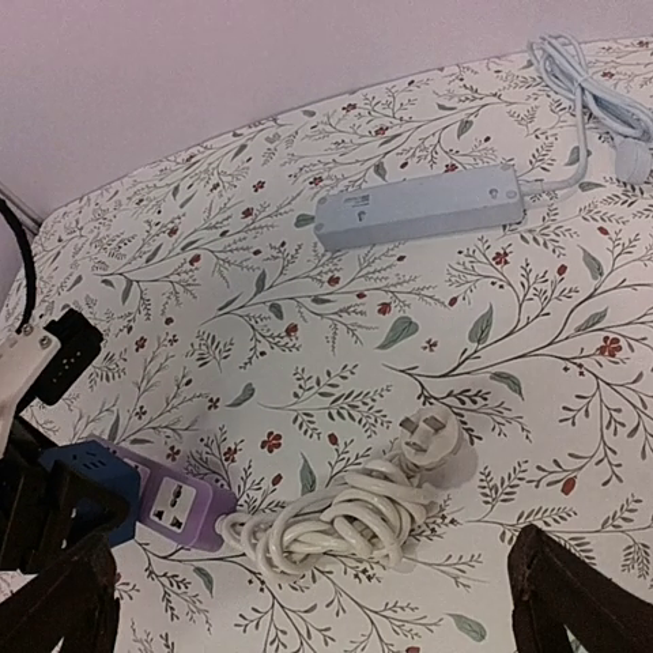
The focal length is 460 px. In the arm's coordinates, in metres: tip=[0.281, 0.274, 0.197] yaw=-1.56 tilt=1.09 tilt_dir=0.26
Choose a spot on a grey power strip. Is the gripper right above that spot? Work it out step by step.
Grey power strip: at (478, 197)
Going straight down, the gripper lands at: (450, 576)
Error right in the image ≈ 0.071 m
Error up in the image ≈ 0.250 m
Image right, in the arm's axes = (cos(yaw), sin(yaw)) = (cos(-1.56), sin(-1.56)) = (0.011, -1.000)
Image up, in the arm's axes = (-sin(yaw), cos(yaw)) = (1.000, 0.011)
Move = error right × image right + error up × image up = 0.071 × (0.011, -1.000) + 0.250 × (1.000, 0.011) = (0.251, -0.068) m
Goal = tip + move = (0.281, 0.274) + (0.251, -0.068) = (0.532, 0.206) m
Distance to move = √(0.251² + (-0.068)²) = 0.260 m
Lined up (within 0.02 m)? 0.260 ≥ 0.02, so no
